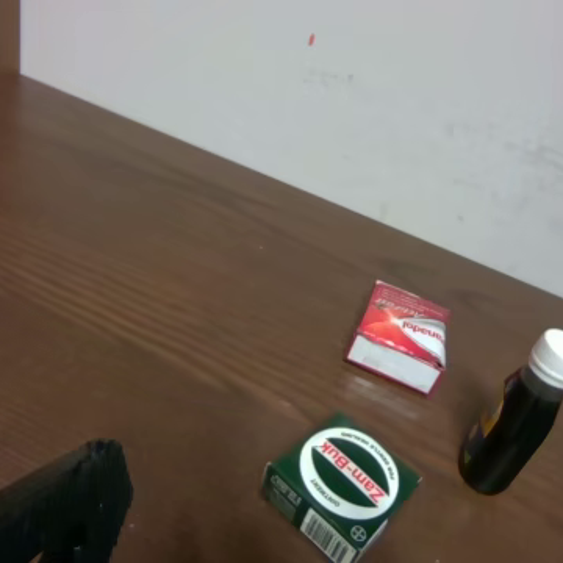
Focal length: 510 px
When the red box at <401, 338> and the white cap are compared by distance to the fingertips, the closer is the white cap.
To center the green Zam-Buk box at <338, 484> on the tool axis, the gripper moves 1.0 cm to the left and 13.3 cm down.
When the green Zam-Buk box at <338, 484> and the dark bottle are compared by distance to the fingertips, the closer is the green Zam-Buk box.
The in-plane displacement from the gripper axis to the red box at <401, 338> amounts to 3.1 cm to the right and 12.8 cm down.
